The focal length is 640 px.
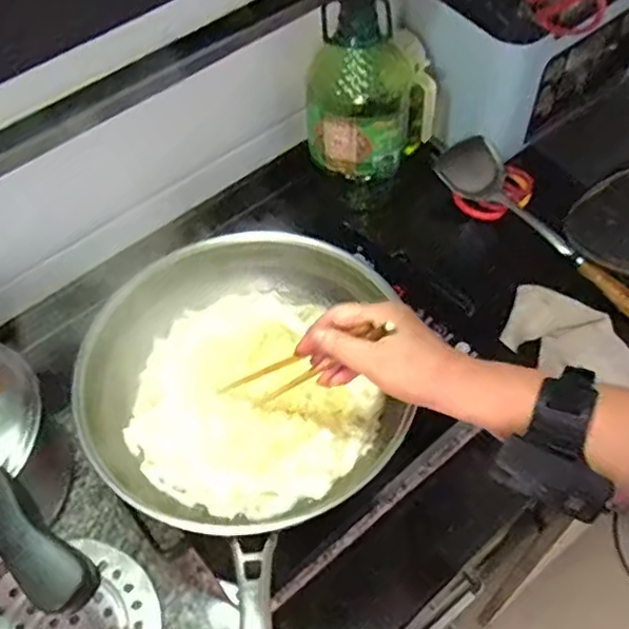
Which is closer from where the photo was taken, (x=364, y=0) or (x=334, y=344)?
(x=334, y=344)

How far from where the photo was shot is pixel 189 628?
0.61 m

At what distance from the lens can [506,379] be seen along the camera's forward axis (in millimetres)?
456

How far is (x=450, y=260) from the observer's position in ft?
3.21

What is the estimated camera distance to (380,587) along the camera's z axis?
670mm

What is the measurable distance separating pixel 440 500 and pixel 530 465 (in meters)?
0.30

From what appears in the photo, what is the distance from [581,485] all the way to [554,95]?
2.489ft

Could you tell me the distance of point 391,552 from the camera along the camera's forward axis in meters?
0.68

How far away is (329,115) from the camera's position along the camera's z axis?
847mm

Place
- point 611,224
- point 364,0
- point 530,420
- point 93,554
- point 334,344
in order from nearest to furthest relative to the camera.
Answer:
1. point 530,420
2. point 334,344
3. point 93,554
4. point 364,0
5. point 611,224

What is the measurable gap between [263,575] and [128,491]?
0.14 meters

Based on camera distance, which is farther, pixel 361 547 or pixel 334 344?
pixel 361 547

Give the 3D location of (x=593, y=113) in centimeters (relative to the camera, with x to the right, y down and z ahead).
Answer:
(44.6, -32.1, 104.9)

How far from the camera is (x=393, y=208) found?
999mm

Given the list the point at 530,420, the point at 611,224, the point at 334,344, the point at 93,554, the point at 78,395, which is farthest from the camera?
the point at 611,224

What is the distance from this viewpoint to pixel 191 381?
0.66 metres

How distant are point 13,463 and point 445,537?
1.485 ft

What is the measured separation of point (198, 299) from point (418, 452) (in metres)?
0.30

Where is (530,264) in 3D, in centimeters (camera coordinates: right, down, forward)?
(30.2, -6.9, 90.9)

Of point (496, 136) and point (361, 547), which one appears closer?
point (361, 547)

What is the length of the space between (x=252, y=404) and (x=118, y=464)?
0.14m

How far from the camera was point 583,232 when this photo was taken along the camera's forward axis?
3.075ft

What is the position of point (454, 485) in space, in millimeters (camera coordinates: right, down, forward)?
(154, 188, 702)
